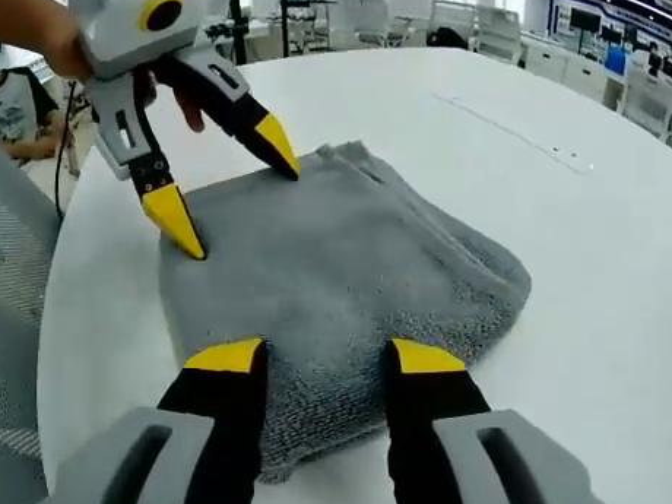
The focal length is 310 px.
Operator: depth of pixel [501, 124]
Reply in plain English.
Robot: The z-distance from the camera to pixel [501, 124] is 38.2 centimeters.
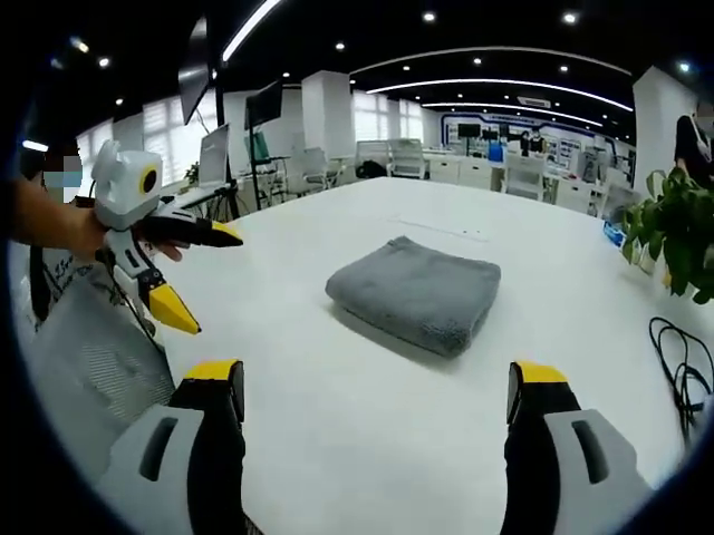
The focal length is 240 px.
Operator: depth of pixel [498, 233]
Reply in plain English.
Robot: The z-distance from the camera to pixel [498, 233] is 51.0 centimeters.
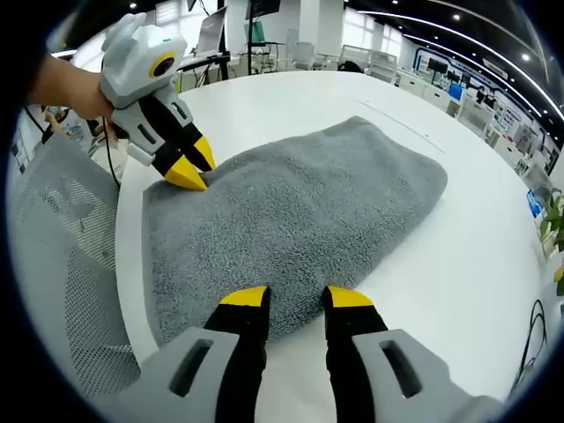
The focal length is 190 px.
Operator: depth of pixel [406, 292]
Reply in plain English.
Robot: The z-distance from the camera to pixel [406, 292] is 12.8 centimeters.
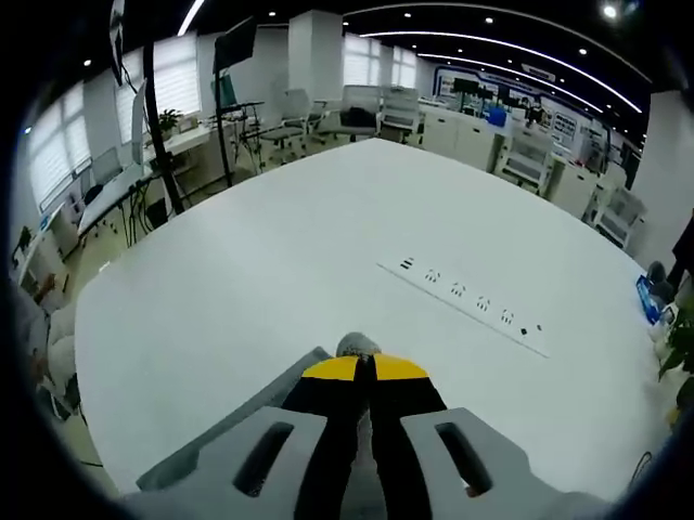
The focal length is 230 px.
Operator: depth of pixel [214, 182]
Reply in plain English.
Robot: The z-distance from the camera to pixel [214, 182] is 243.2 centimeters.
